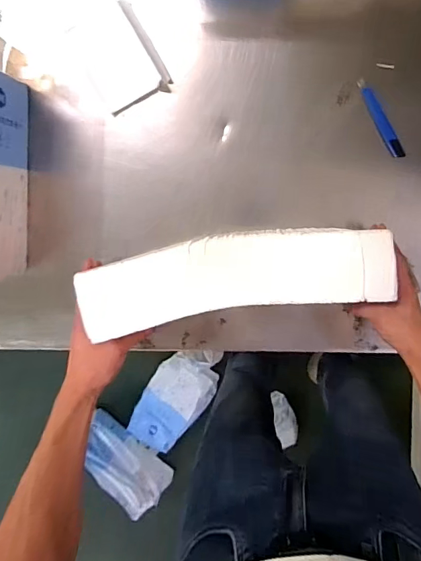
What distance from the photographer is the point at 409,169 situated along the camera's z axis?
0.61m

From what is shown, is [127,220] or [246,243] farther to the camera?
[127,220]

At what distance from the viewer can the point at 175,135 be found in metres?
0.64

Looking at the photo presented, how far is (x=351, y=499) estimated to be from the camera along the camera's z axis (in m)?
0.61

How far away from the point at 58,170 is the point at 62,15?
0.26 metres

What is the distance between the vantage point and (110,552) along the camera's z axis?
5.269 ft

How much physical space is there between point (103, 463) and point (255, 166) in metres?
1.14

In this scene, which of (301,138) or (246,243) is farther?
(301,138)

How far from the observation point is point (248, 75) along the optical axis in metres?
0.61

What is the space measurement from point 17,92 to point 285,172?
43.6 cm

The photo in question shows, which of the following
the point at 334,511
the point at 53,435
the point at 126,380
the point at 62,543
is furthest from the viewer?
the point at 126,380

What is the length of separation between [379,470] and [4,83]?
0.84 metres

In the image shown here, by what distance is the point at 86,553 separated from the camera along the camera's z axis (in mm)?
1587

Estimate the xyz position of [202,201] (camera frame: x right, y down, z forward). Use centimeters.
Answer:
(-1.2, -13.8, 66.5)

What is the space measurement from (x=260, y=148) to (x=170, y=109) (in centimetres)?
16.2

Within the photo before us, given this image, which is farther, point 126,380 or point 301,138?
point 126,380

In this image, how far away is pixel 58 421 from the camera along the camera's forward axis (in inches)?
21.10

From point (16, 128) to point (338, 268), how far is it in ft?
1.70

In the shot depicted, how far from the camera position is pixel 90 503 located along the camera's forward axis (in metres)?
1.61

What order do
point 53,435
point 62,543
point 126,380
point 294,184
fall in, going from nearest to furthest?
point 62,543
point 53,435
point 294,184
point 126,380

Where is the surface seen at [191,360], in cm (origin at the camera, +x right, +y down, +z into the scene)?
(-5.4, 23.1, 142.2)

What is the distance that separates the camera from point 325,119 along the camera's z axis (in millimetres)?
611

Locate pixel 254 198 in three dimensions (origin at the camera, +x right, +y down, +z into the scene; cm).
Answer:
(7.4, -14.3, 65.8)
